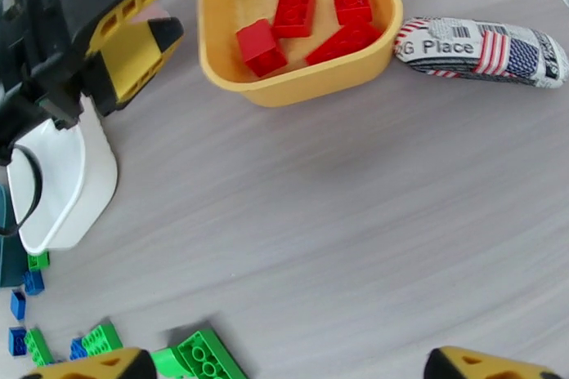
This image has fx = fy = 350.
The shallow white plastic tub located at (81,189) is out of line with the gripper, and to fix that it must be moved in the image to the right.
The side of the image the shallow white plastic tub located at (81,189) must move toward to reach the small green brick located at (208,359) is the right.
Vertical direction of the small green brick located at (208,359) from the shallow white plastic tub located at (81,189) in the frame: down
